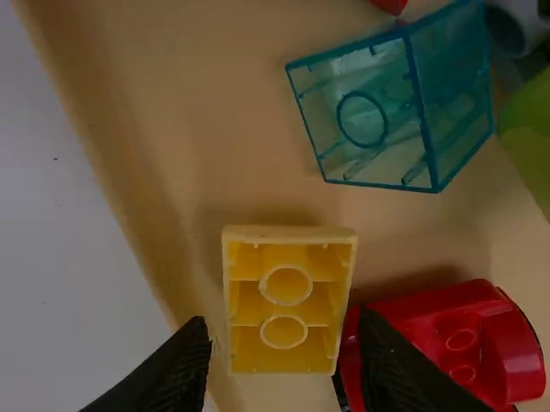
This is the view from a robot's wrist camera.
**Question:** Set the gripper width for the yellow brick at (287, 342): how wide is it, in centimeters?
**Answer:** Approx. 3 centimeters

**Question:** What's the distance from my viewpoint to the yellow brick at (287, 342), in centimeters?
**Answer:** Approx. 9 centimeters

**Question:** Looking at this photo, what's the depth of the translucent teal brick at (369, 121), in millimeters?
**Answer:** Approx. 74 millimeters

